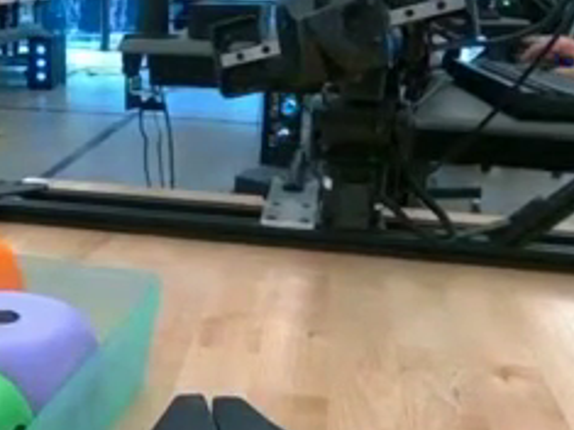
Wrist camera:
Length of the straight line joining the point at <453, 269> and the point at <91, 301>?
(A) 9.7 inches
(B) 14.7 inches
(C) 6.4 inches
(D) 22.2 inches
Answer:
(B) 14.7 inches
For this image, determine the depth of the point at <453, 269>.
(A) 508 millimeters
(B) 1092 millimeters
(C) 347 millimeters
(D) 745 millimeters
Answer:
(D) 745 millimeters
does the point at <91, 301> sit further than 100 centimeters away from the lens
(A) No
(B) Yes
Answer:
(A) No
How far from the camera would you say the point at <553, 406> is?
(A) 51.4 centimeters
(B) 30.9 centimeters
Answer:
(A) 51.4 centimeters
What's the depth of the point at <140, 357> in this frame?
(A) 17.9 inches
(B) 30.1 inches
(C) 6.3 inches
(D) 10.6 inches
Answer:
(A) 17.9 inches
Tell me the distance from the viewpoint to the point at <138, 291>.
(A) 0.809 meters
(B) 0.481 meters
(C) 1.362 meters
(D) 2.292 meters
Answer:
(B) 0.481 meters
